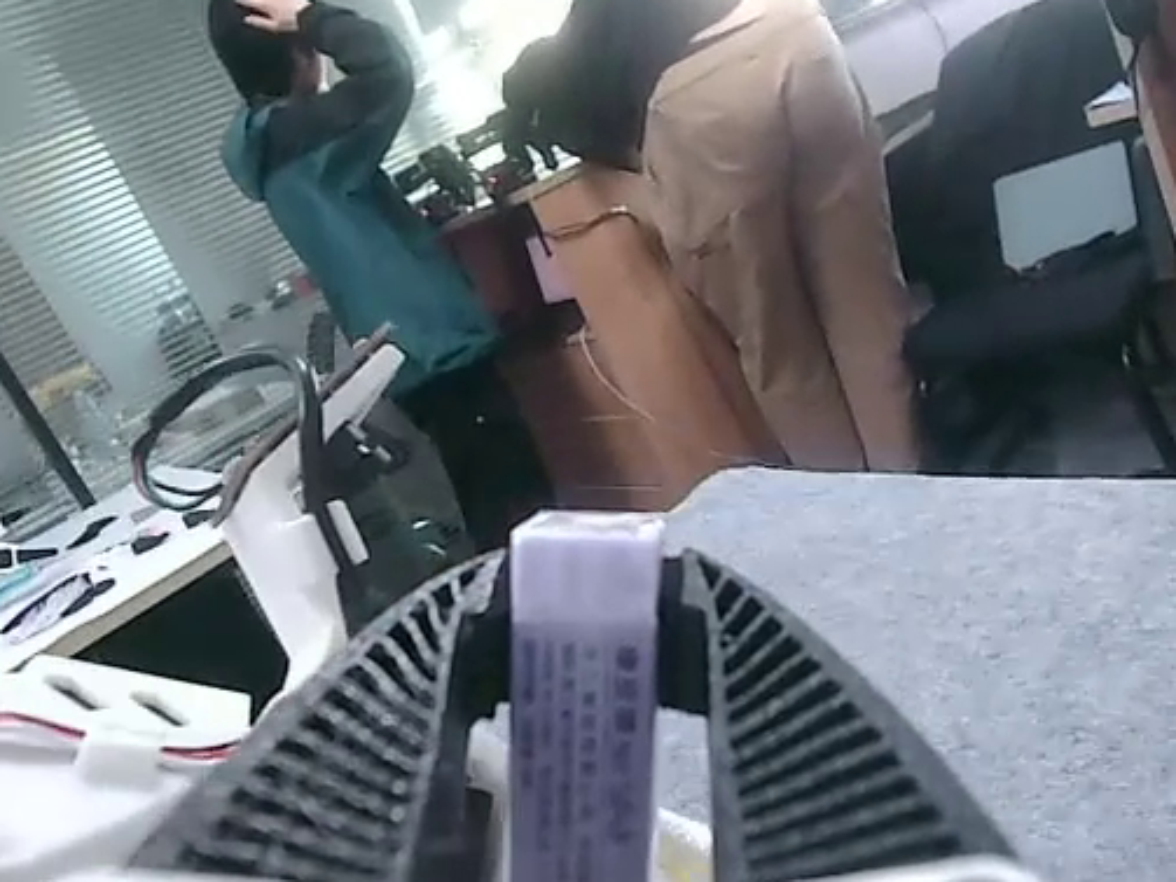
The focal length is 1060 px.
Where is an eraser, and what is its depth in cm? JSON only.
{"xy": [583, 728], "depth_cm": 12.2}
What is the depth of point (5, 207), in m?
2.34
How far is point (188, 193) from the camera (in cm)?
255.5
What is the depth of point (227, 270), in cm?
258.7
